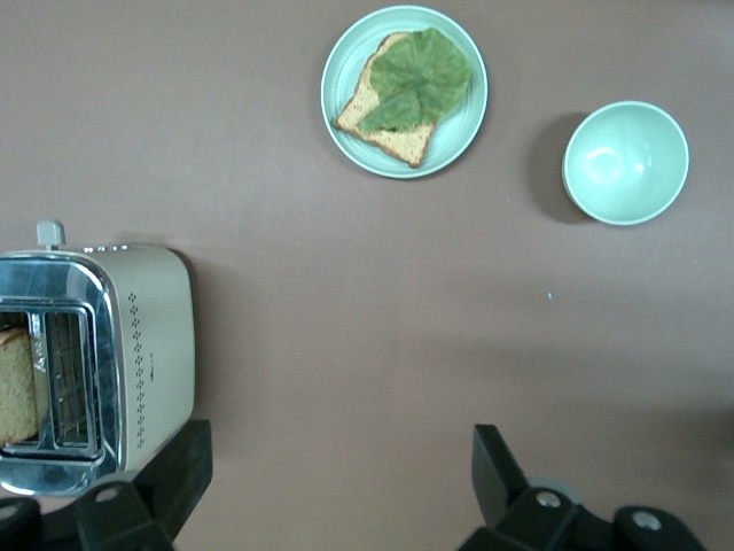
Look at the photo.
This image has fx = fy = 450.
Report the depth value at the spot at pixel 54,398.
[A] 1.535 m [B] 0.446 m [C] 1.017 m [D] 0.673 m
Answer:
B
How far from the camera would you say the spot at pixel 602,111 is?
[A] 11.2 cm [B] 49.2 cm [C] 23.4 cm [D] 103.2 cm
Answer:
B
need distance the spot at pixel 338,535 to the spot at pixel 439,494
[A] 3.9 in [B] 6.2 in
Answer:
B
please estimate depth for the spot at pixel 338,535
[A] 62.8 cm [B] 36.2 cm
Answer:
A
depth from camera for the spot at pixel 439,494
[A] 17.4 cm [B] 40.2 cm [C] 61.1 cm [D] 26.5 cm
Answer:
C
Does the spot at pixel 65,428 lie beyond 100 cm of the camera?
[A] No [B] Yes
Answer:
A
